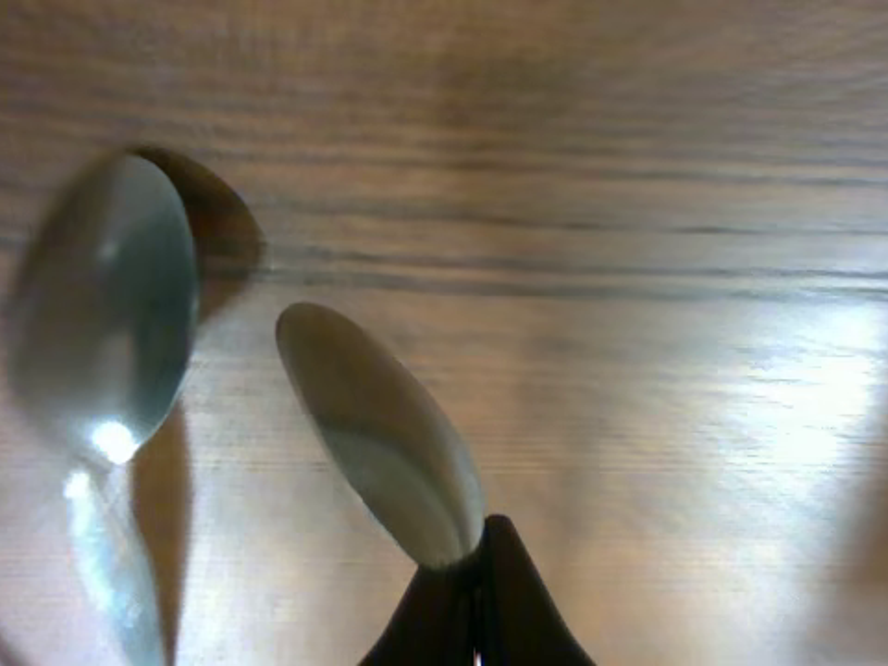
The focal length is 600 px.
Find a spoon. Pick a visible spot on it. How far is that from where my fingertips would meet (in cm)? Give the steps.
Where the fingertips would meet: pixel (477, 546), depth ≈ 9.5 cm
Spoon: pixel (100, 324), depth ≈ 9.2 cm
Ahead = object depth − fingertip depth = 9.2 − 9.5 = -0.3 cm
Right of the fingertips ≈ -5.8 cm
Down from the fingertips ≈ -3.5 cm
Straight-line distance = √(ahead² + right² + down²) = √((-0.3)² + (-5.8)² + (-3.5)²) = 6.8 cm
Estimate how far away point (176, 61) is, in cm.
7.8
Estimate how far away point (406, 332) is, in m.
0.10
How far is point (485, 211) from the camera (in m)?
0.09
